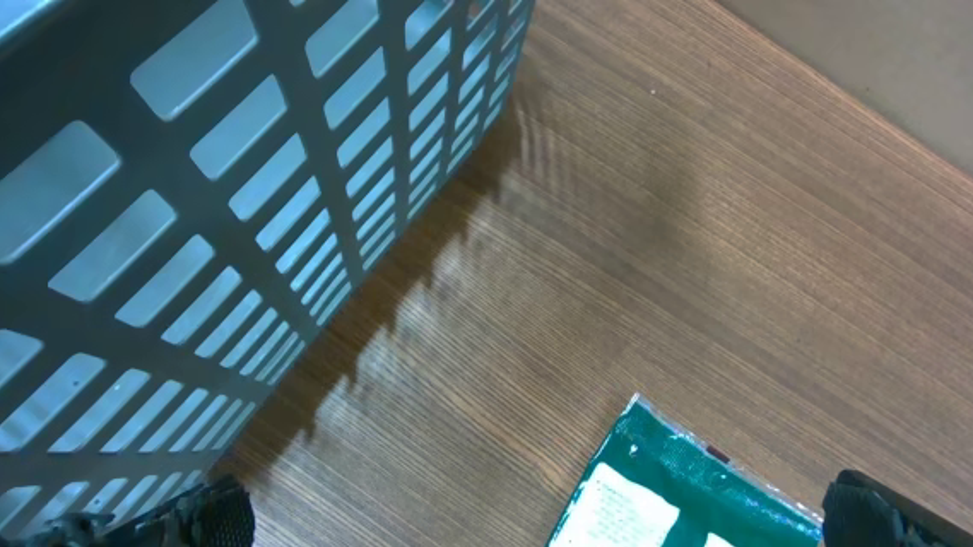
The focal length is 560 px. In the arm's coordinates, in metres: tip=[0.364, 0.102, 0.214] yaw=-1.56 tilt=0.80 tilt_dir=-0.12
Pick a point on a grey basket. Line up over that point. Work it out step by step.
Grey basket: at (235, 135)
Going straight down, the gripper lands at: (487, 501)
Error right in the picture ≈ -0.069 m
Error up in the picture ≈ 0.080 m
Picture right, in the arm's axes = (cos(yaw), sin(yaw)) = (cos(-1.56), sin(-1.56)) = (0.011, -1.000)
Picture up, in the arm's axes = (-sin(yaw), cos(yaw)) = (1.000, 0.011)
Move = error right · picture right + error up · picture up = -0.069 · (0.011, -1.000) + 0.080 · (1.000, 0.011) = (0.079, 0.070) m
Target = tip + move = (0.364, 0.102) + (0.079, 0.070) = (0.443, 0.172) m
Distance to move = √(0.079² + 0.070²) = 0.106 m
Lined up before moving (within 0.02 m)? 0.106 ≥ 0.02, so no
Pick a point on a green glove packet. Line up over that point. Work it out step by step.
Green glove packet: at (683, 541)
Going straight down, the gripper lands at: (487, 501)
Error right in the picture ≈ 0.107 m
Error up in the picture ≈ -0.019 m
Picture right, in the arm's axes = (cos(yaw), sin(yaw)) = (cos(-1.56), sin(-1.56)) = (0.011, -1.000)
Picture up, in the arm's axes = (-sin(yaw), cos(yaw)) = (1.000, 0.011)
Move = error right · picture right + error up · picture up = 0.107 · (0.011, -1.000) + (-0.019) · (1.000, 0.011) = (-0.018, -0.107) m
Target = tip + move = (0.364, 0.102) + (-0.018, -0.107) = (0.346, -0.005) m
Distance to move = √((-0.018)² + (-0.107)²) = 0.109 m
Lined up before moving (within 0.02 m)? 0.109 ≥ 0.02, so no
